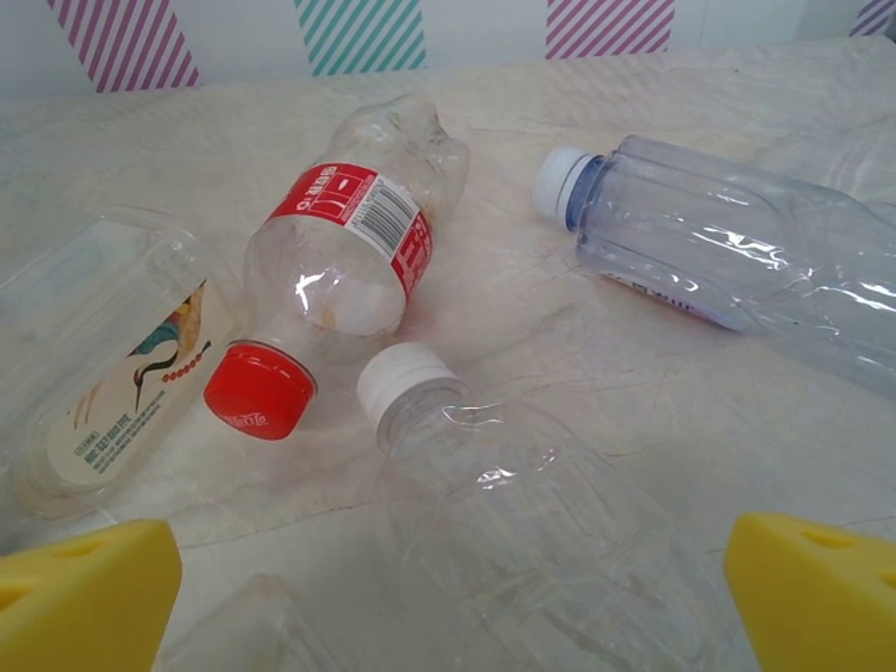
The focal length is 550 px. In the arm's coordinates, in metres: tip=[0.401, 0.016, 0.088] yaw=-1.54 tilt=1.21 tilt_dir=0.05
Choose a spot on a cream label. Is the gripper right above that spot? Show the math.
Cream label: at (118, 405)
Where the gripper would land: (467, 657)
Offset right in the picture ≈ -0.109 m
Offset up in the picture ≈ 0.066 m
Picture right, in the arm's axes = (cos(yaw), sin(yaw)) = (cos(-1.54), sin(-1.54)) = (0.031, -1.000)
Picture up, in the arm's axes = (-sin(yaw), cos(yaw)) = (1.000, 0.031)
Move = offset right * picture right + offset up * picture up = -0.109 * (0.031, -1.000) + 0.066 * (1.000, 0.031) = (0.063, 0.111) m
Target = tip + move = (0.401, 0.016) + (0.063, 0.111) = (0.464, 0.127) m
Distance to move = sqrt(0.063^2 + 0.111^2) = 0.128 m
Lined up (within 0.02 m)? 0.128 >= 0.02, so no
